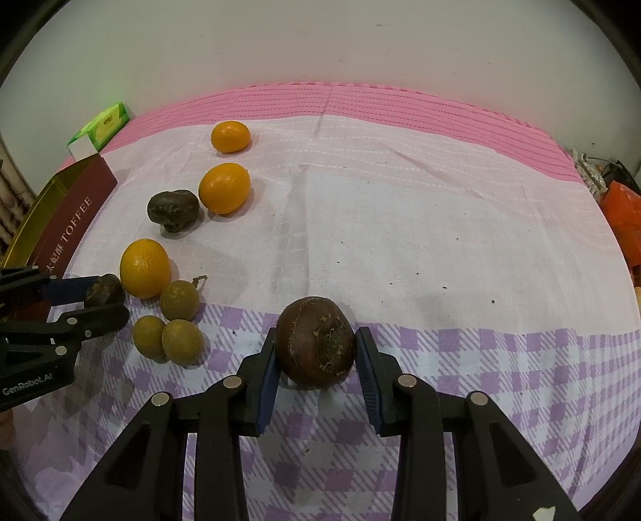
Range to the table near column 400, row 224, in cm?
16.6 centimeters
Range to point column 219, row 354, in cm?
12.4 centimeters
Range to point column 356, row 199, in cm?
17.8 centimeters
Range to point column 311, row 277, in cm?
14.5 centimeters
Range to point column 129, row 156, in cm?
25.5 centimeters
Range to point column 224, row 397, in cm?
6.9 centimeters
